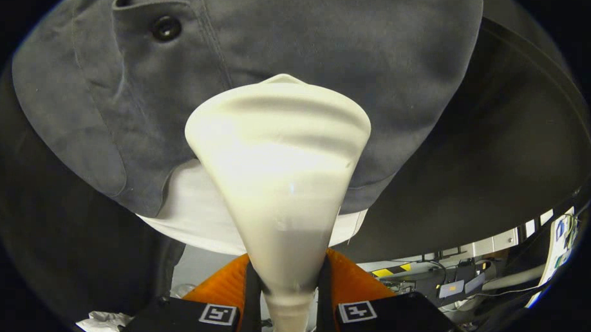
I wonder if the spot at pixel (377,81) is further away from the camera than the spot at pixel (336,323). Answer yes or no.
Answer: yes
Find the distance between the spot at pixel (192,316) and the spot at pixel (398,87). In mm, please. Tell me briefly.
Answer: ~176 mm
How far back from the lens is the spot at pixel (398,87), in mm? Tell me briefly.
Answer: Around 118 mm.
